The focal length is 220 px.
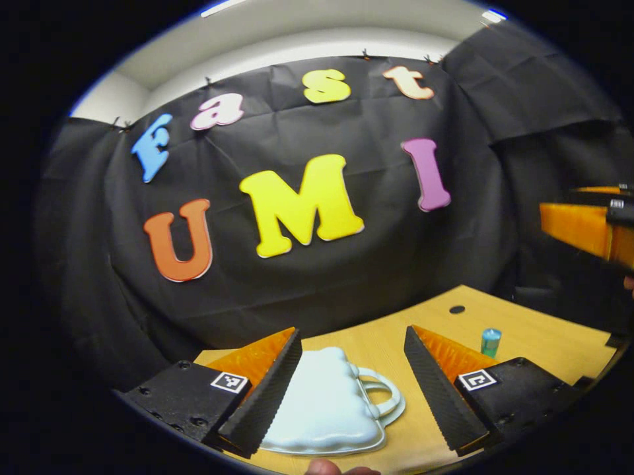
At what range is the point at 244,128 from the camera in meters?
0.604

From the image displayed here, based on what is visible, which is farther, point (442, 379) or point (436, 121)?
point (436, 121)

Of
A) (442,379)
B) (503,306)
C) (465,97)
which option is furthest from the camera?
(465,97)

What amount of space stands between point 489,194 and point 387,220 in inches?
18.61

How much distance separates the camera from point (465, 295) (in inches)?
22.15

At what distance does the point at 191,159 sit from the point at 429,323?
1.009 m

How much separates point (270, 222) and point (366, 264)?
1.096ft

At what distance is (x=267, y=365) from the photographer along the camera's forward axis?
8.3 cm

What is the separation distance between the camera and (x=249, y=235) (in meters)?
0.631

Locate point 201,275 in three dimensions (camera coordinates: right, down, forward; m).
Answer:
(-0.404, 0.143, 0.636)

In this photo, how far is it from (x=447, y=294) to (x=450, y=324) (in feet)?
0.623

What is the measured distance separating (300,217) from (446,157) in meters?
0.584

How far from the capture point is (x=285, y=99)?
1.960 ft

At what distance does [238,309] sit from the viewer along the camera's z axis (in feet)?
2.110

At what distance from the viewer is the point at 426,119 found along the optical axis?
0.601 meters

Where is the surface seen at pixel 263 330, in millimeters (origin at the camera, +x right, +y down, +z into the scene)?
(-202, 363, 651)

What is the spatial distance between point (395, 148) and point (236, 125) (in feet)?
1.847

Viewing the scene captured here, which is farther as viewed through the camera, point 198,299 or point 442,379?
point 198,299

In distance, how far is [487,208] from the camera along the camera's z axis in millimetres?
613

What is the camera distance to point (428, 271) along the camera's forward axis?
64.9 cm

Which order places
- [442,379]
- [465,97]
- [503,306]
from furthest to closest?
[465,97], [503,306], [442,379]

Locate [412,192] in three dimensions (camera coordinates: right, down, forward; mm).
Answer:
(309, -172, 622)
